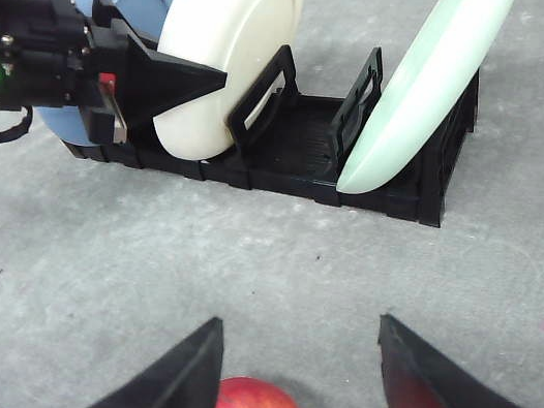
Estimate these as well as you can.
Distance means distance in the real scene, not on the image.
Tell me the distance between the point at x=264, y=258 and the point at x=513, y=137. 22.5cm
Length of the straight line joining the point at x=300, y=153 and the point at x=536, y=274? 21.8cm
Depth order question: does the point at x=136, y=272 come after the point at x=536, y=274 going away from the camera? yes
